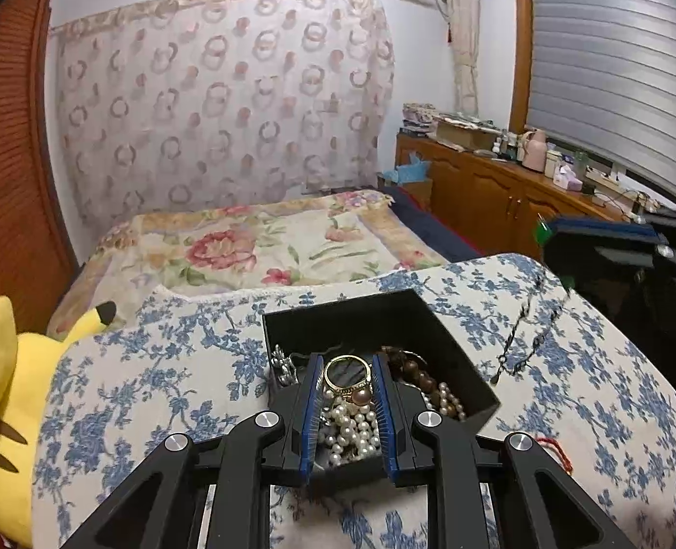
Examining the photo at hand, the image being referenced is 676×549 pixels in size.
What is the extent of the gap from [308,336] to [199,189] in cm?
188.2

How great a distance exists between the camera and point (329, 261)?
0.94m

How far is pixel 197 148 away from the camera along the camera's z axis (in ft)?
5.37

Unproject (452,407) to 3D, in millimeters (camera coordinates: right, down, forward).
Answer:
(80, 92, 183)

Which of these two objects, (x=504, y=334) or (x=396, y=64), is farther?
(x=396, y=64)

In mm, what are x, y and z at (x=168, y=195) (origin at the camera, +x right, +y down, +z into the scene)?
(-1117, -529, 1699)

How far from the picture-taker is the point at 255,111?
1.66m

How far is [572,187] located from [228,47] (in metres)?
2.07

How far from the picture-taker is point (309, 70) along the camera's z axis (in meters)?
1.63

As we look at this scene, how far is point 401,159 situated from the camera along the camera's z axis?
6.989 ft

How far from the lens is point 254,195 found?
1957mm

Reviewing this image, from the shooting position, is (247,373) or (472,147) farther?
(472,147)

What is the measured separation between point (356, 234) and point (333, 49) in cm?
144.4

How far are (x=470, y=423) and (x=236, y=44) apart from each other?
2.07 meters

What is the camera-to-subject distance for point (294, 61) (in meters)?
1.56

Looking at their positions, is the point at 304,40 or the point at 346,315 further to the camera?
the point at 304,40

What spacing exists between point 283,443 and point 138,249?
1132 mm

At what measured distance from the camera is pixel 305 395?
0.304ft

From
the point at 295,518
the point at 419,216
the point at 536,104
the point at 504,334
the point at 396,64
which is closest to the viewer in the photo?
the point at 295,518

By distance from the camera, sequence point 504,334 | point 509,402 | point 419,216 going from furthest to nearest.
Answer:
point 419,216
point 504,334
point 509,402

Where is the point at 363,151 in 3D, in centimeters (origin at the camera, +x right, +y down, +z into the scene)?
(17.7, -89.5, 204.8)

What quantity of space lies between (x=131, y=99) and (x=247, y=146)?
86.6cm

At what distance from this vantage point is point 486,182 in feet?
4.73
